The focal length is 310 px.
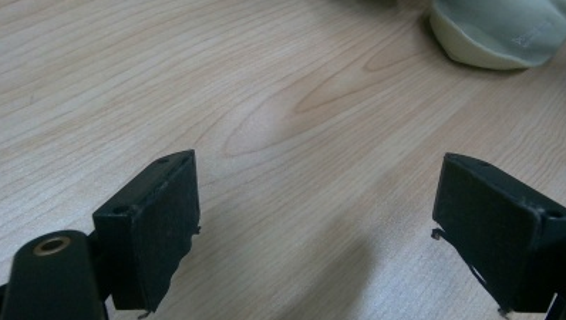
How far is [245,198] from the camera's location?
0.382 ft

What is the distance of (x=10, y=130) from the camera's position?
4.45 inches

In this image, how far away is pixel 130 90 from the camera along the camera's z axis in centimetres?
13.0

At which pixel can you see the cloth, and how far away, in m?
[499,32], 0.200 m

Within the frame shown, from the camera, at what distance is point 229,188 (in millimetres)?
117

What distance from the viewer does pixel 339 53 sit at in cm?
16.5

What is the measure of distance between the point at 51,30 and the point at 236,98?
0.088m

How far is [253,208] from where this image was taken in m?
0.115

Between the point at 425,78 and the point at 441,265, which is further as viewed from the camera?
the point at 425,78

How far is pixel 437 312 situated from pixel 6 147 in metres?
0.163

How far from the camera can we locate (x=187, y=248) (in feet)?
0.286

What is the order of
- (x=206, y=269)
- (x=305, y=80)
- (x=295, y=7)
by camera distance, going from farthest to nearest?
1. (x=295, y=7)
2. (x=305, y=80)
3. (x=206, y=269)

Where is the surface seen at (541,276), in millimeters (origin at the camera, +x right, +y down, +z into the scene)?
(55, 25, 64)

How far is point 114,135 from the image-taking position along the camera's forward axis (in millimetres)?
119

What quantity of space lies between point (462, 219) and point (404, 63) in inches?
4.48

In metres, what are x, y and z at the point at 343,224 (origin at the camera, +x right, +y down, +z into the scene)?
(0.023, 0.025, 0.118)

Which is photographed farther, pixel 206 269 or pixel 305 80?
pixel 305 80

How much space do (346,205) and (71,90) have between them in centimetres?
12.0
